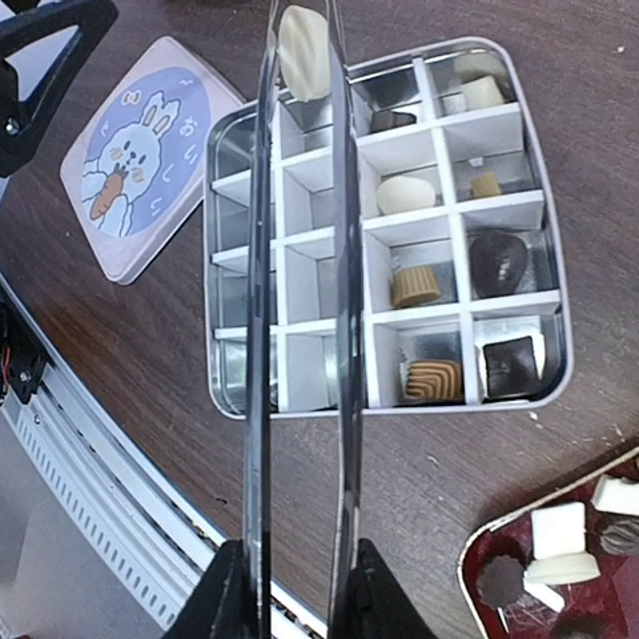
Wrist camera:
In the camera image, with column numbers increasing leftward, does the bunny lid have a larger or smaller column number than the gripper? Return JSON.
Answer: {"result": "larger"}
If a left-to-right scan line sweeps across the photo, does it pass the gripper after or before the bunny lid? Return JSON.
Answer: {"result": "after"}
